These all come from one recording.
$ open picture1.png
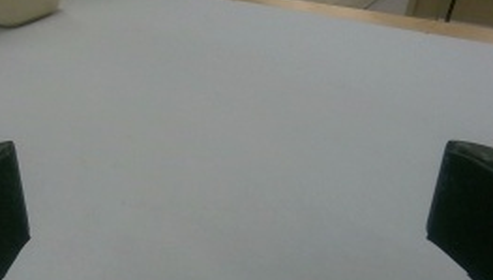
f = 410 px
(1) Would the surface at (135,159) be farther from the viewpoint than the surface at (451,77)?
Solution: nope
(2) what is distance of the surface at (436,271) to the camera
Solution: approx. 16.9 centimeters
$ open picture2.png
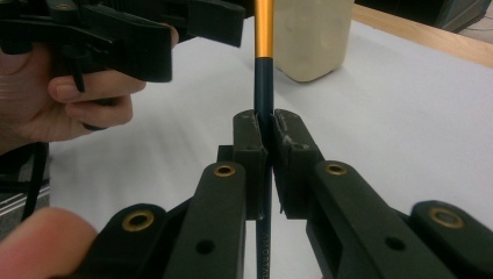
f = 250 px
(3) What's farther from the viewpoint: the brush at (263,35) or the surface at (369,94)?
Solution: the surface at (369,94)
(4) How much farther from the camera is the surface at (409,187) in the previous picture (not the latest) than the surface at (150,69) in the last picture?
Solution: 11.5 centimeters
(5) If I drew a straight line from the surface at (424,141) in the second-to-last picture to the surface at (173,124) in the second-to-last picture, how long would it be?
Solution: approx. 14.8 centimeters
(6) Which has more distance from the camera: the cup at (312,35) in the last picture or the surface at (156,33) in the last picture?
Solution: the cup at (312,35) in the last picture
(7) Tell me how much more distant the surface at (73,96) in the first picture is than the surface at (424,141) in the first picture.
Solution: approx. 3.9 centimeters
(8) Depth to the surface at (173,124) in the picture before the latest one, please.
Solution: approx. 25.6 centimeters
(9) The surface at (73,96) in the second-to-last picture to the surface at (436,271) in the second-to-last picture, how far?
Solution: approx. 24.5 centimeters
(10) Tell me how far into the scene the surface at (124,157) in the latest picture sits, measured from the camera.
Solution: approx. 28.1 centimeters
